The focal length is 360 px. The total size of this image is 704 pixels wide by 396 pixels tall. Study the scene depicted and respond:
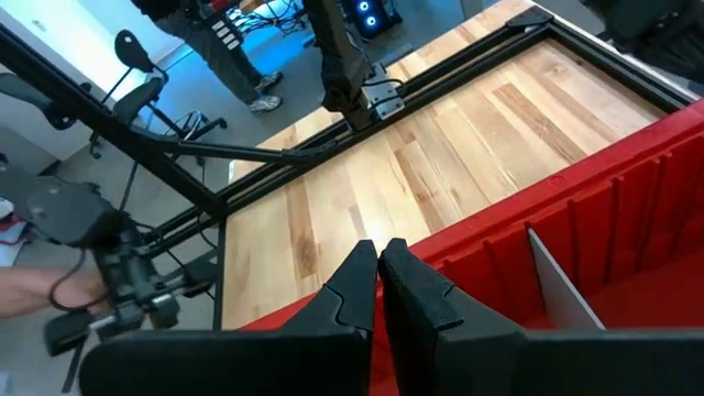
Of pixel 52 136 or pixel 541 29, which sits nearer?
pixel 541 29

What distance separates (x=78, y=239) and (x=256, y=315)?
0.30 meters

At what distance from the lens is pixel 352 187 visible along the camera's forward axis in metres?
0.65

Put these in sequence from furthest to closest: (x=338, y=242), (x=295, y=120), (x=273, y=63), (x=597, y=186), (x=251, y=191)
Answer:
(x=273, y=63), (x=295, y=120), (x=251, y=191), (x=338, y=242), (x=597, y=186)

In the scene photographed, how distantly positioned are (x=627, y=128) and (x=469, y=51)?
0.32 meters

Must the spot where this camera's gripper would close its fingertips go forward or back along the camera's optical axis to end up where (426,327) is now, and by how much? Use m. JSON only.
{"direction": "back", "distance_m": 0.047}

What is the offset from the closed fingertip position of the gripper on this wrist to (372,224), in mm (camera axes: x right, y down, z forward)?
(27, 29, 468)

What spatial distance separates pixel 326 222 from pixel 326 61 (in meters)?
0.27

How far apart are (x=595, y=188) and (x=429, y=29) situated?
8.053 feet

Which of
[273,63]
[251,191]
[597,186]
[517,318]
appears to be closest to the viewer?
[597,186]

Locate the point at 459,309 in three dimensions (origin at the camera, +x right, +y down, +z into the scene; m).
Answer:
(0.020, 0.021, 0.064)

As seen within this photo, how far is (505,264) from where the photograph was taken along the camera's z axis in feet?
0.89

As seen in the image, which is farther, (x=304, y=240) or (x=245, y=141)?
(x=245, y=141)

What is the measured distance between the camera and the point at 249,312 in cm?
59.2

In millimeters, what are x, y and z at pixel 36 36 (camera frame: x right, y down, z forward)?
(-3067, -1555, 3472)

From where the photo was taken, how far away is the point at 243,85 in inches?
103.26

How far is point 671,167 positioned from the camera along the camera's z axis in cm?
24.4

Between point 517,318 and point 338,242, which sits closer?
point 517,318

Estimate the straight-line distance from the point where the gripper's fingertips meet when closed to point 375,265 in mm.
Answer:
24

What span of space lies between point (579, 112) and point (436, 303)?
56.7 centimetres

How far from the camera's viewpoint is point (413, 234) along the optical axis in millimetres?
530

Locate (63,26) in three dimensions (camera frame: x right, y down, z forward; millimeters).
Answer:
(-2853, -1679, 3524)

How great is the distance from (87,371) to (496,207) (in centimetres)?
25.8

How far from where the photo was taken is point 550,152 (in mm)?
501

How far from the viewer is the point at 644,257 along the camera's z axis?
12.94 inches

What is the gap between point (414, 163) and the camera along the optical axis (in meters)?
0.61

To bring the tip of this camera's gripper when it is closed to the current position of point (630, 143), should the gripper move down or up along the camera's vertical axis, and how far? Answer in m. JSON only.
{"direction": "up", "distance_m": 0.054}
